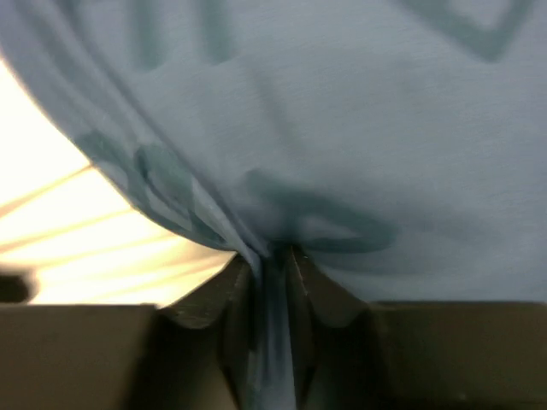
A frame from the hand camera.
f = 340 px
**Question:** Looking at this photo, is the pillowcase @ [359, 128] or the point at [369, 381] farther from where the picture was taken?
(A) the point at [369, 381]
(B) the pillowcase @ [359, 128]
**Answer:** (B)

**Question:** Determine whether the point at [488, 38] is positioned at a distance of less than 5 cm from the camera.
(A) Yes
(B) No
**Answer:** (B)

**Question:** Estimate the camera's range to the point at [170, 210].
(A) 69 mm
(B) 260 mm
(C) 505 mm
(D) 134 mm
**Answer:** (D)

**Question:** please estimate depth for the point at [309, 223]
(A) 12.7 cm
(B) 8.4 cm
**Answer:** (A)

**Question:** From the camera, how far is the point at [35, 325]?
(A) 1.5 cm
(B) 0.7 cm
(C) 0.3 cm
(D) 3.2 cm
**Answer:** (D)

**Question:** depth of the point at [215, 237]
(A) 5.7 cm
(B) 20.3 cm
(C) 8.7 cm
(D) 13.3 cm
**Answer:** (D)

